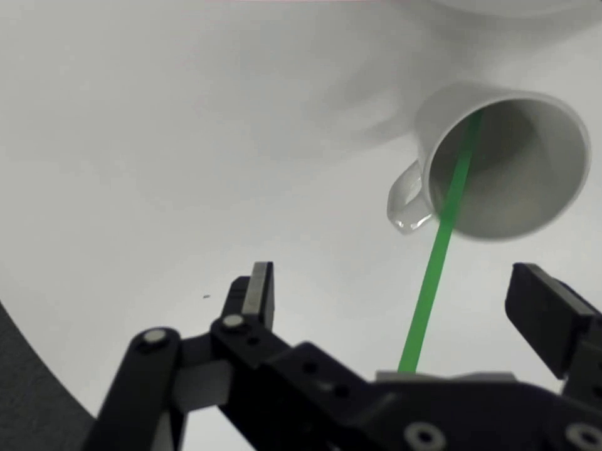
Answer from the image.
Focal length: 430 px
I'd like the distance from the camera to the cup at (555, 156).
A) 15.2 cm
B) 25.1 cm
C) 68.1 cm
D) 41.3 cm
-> B)
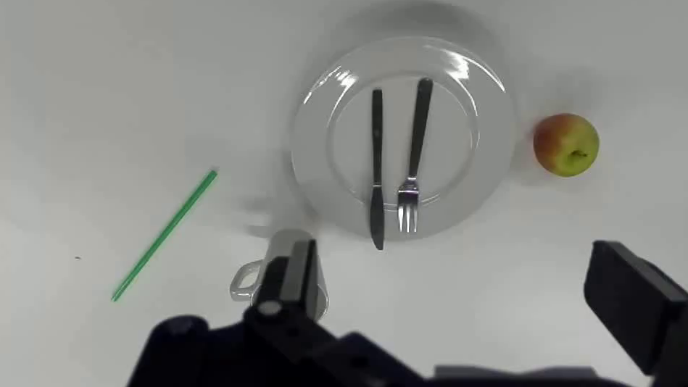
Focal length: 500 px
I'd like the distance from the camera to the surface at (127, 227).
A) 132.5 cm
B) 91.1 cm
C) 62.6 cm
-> C)
